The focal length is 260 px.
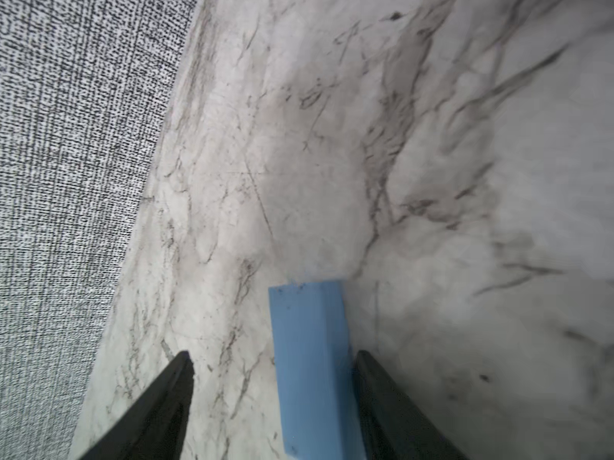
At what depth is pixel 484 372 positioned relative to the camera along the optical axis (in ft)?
0.266

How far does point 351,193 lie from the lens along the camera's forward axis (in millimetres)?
108

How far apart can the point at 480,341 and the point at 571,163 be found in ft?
0.161

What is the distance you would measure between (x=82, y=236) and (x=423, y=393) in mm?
355

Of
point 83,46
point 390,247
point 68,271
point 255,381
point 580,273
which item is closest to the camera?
point 580,273

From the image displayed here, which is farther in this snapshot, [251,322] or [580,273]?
[251,322]

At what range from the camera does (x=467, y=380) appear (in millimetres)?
83

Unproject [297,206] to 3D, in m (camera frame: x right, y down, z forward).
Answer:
(-0.006, -0.011, 0.124)

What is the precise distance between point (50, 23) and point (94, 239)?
0.669ft

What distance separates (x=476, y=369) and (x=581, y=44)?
0.084m

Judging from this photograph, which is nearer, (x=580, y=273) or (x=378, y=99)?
(x=580, y=273)

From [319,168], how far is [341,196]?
0.058 feet

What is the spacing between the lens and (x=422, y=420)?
6.9cm

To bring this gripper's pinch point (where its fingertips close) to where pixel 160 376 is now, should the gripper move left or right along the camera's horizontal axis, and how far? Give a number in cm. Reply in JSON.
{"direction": "left", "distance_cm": 3.2}

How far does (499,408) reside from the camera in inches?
3.11

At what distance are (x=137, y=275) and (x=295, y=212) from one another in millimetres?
212

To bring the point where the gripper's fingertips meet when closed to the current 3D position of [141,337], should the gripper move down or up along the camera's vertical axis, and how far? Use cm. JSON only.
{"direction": "down", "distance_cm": 4.9}

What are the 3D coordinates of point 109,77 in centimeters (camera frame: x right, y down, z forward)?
(-18.6, -13.6, 21.7)

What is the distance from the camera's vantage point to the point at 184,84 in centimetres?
20.4

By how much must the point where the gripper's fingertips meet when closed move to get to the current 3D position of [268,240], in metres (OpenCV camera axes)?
(-0.008, -0.042, 0.040)

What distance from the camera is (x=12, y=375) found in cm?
30.6

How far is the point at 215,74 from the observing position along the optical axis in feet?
0.575

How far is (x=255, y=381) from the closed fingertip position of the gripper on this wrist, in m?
0.051

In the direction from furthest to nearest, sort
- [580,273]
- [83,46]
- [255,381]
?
[83,46] > [255,381] > [580,273]

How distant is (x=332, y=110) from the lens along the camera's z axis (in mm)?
115

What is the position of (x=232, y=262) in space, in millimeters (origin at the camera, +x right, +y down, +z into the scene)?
(-46, 18, 152)

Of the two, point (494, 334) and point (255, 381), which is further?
point (255, 381)
